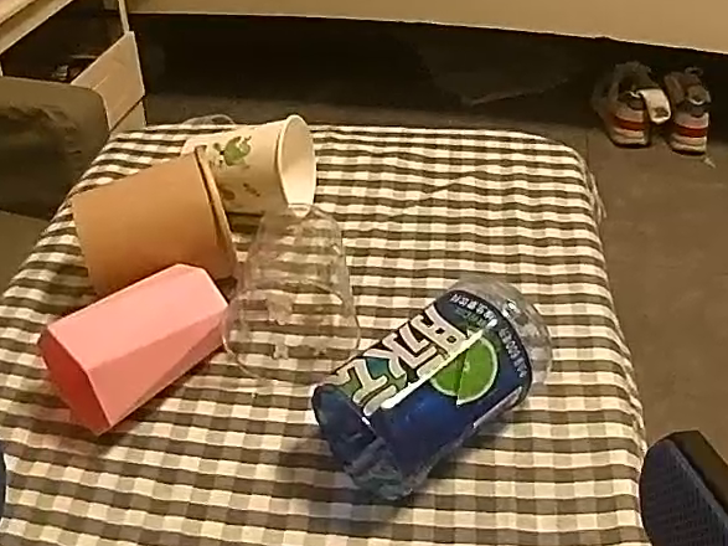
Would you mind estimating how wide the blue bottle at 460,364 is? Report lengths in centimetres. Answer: Around 6.2 cm.
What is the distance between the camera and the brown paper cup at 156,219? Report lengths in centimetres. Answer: Around 43.3 cm.
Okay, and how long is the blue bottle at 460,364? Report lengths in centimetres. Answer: Around 12.0 cm.
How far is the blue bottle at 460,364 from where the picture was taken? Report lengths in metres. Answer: Around 0.342 m.
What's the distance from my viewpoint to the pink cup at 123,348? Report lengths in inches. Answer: Around 14.6 in.
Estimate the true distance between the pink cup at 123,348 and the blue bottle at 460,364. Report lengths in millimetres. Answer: Around 166 mm.
